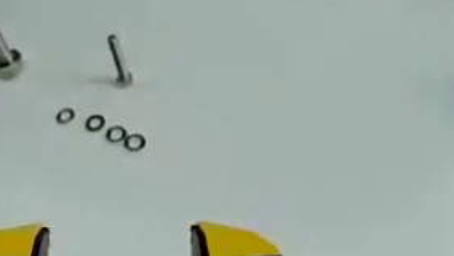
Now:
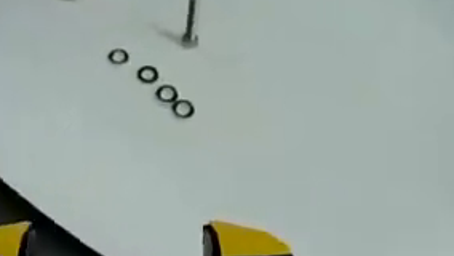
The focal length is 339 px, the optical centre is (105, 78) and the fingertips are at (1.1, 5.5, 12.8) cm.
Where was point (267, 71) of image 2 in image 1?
[206, 80]
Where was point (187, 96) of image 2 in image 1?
[136, 130]
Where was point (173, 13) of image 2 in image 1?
[105, 60]
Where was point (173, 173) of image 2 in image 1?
[141, 201]
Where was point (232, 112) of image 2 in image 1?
[182, 128]
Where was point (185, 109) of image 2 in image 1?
[137, 142]
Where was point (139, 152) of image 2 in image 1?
[105, 193]
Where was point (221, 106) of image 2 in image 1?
[170, 127]
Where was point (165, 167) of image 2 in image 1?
[132, 198]
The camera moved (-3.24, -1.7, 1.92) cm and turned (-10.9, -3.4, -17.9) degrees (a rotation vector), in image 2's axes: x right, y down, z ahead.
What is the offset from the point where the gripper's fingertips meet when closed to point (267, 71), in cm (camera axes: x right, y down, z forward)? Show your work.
In image 1: (206, 80)
Lens distortion: too large to triangulate
Depth ≈ 29.4 cm
Right of the camera ≈ 15.4 cm
Down from the camera ≈ -0.7 cm
Offset = (right, down, depth) − fingertips = (15.4, -0.7, 29.4) − (1.1, 5.5, 12.8) = (14.3, -6.2, 16.6) cm
Would closing now pinch that exact spot? no
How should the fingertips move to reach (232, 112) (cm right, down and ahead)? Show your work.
In image 1: (182, 128)
Lens distortion: too large to triangulate
Depth ≈ 27.3 cm
Right of the camera ≈ 10.8 cm
Down from the camera ≈ 2.9 cm
Offset = (right, down, depth) − fingertips = (10.8, 2.9, 27.3) − (1.1, 5.5, 12.8) = (9.7, -2.6, 14.5) cm
Would closing now pinch that exact spot? no
